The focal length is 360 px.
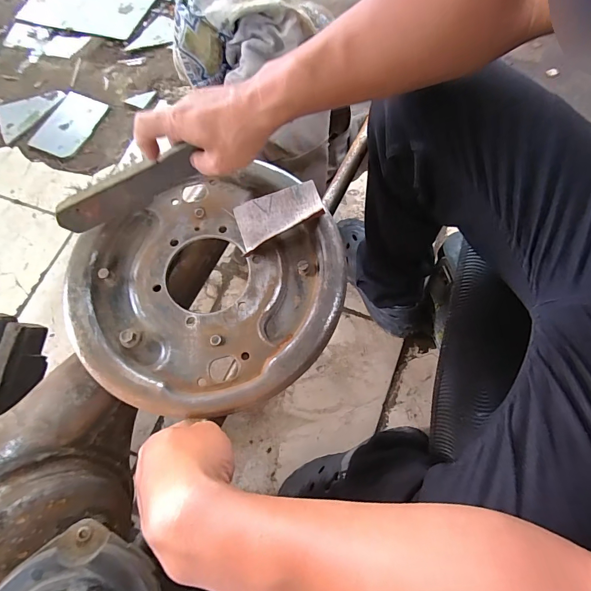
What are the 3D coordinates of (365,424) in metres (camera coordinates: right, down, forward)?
(0.134, 0.245, 0.664)

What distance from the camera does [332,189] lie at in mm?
455

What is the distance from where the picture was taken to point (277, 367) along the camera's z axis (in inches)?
14.44

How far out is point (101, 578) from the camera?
293mm

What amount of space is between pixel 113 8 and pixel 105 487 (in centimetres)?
127.4

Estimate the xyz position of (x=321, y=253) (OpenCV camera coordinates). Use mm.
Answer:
(31, -45, 407)

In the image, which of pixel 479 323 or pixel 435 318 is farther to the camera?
pixel 435 318

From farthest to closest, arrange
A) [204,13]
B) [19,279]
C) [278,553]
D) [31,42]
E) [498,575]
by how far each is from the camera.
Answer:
[31,42]
[19,279]
[204,13]
[278,553]
[498,575]

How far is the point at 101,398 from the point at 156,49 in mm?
1037

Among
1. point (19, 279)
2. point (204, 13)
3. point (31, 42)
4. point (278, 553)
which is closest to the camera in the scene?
point (278, 553)

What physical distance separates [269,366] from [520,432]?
0.23 meters

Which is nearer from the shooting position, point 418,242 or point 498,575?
point 498,575

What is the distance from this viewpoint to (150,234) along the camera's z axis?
44.3 cm

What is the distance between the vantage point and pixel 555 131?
1.115 feet

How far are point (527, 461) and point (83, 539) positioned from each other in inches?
14.10

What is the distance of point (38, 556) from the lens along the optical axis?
0.972 feet

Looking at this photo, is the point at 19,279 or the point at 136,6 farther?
the point at 136,6

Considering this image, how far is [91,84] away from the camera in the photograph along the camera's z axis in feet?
3.41

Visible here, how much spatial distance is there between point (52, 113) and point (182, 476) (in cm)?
110.1

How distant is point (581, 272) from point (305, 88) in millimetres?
300

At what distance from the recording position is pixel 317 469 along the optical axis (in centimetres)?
61.1

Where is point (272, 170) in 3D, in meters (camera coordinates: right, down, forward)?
(-0.024, -0.145, 0.444)

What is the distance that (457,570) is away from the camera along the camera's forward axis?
0.505 ft
